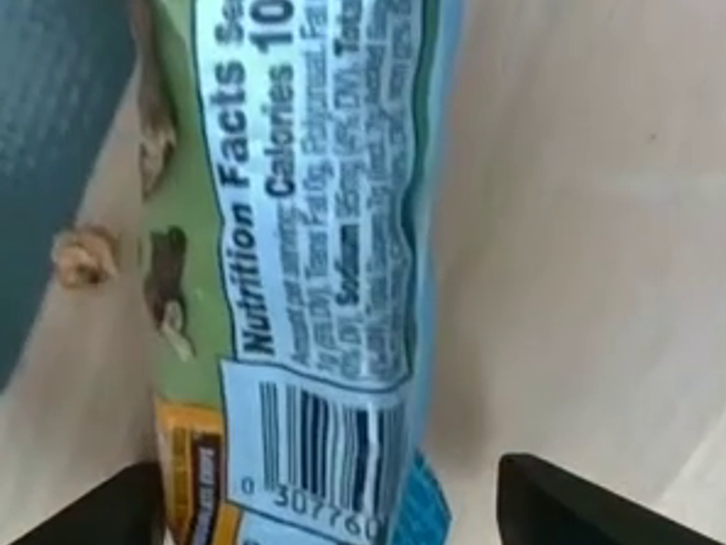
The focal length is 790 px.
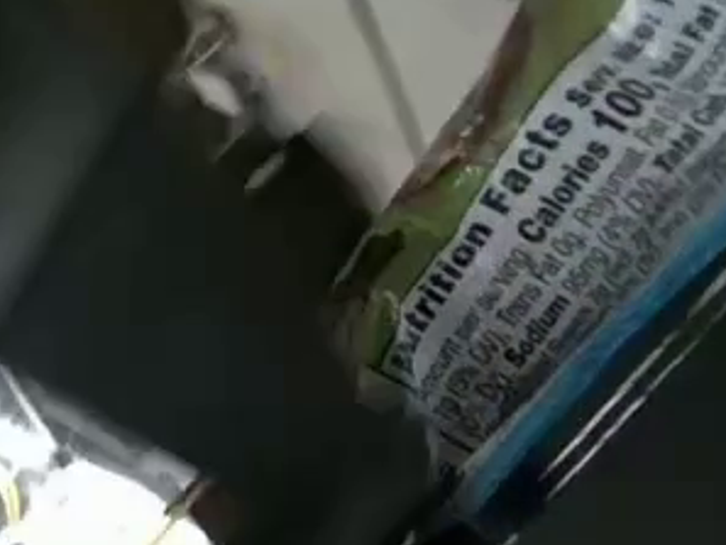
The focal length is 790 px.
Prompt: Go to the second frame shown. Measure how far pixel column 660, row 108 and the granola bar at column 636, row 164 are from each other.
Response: 0.006 m

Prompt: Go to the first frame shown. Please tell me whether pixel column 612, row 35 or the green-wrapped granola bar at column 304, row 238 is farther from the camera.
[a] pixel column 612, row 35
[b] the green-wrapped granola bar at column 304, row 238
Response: a

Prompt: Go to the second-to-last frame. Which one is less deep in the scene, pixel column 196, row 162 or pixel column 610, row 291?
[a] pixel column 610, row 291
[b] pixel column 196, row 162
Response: b

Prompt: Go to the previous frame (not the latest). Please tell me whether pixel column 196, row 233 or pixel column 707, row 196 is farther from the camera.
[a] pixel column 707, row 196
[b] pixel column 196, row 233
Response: a

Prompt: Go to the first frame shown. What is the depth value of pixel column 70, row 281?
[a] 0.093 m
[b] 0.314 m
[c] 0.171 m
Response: a

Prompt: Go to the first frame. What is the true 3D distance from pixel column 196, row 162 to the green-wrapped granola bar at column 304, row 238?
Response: 0.012 m

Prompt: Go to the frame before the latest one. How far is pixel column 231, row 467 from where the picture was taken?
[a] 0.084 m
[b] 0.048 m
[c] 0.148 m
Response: a

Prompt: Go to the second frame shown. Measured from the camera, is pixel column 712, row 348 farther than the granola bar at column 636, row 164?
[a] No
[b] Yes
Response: b

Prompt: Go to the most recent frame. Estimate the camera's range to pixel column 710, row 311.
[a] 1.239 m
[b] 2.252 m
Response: b

